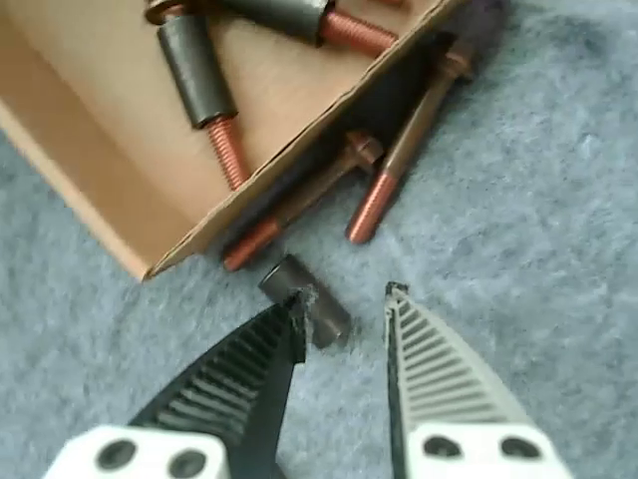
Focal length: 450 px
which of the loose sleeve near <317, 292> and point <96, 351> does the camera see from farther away Looks like point <96, 351>.
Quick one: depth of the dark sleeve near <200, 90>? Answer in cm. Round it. Somewhere near 15 centimeters.
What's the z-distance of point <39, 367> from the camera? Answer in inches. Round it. Point <39, 367> sits about 8 inches away.
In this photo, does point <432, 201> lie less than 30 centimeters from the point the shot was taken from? yes
